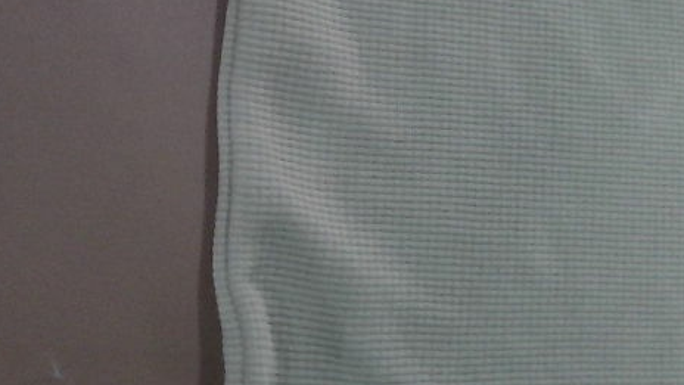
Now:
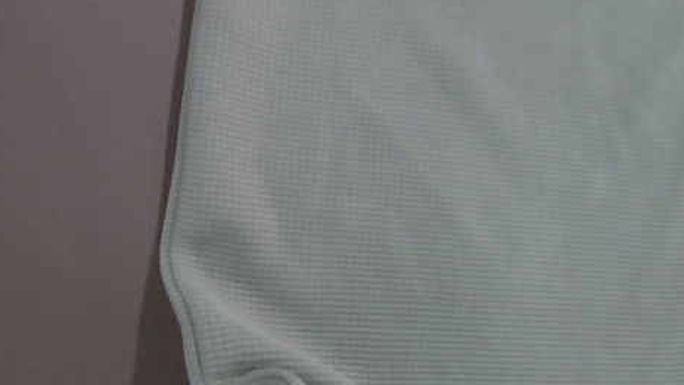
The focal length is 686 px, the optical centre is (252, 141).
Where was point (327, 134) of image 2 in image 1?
out of view
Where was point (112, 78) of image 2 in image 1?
out of view
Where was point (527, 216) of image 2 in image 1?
[654, 47]
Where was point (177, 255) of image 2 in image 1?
[239, 87]
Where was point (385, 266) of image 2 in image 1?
[488, 104]
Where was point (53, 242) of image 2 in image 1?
[90, 70]
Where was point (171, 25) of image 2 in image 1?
out of view
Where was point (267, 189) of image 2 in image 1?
[343, 10]
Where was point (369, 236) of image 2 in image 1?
[467, 68]
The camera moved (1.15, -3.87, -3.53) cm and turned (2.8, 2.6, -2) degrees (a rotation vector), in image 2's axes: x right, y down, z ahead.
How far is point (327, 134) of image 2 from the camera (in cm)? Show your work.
Match in image 1: out of view, so can't triangulate
Depth ≈ 22.0 cm
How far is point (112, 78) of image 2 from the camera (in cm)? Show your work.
Match in image 1: out of view, so can't triangulate
Depth ≈ 20.4 cm
